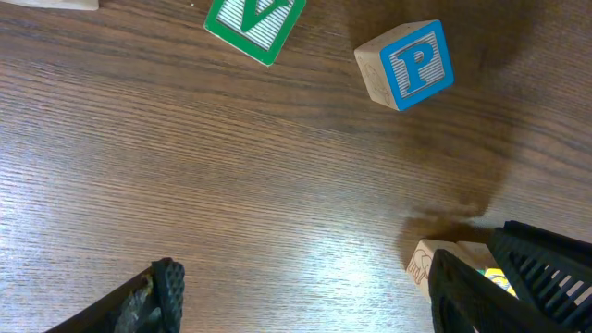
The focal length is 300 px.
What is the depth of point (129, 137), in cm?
15.1
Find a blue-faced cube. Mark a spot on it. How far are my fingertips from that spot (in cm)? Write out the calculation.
Where the fingertips would meet: at (294, 273), depth ≈ 9.5 cm
Blue-faced cube: at (403, 59), depth ≈ 13.1 cm
Ahead = object depth − fingertip depth = 13.1 − 9.5 = 3.6 cm
Right of the fingertips ≈ 4.8 cm
Down from the fingertips ≈ -8.1 cm
Straight-line distance = √(ahead² + right² + down²) = √(3.6² + 4.8² + (-8.1)²) = 10.1 cm
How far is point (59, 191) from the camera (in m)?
0.154
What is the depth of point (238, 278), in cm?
19.5
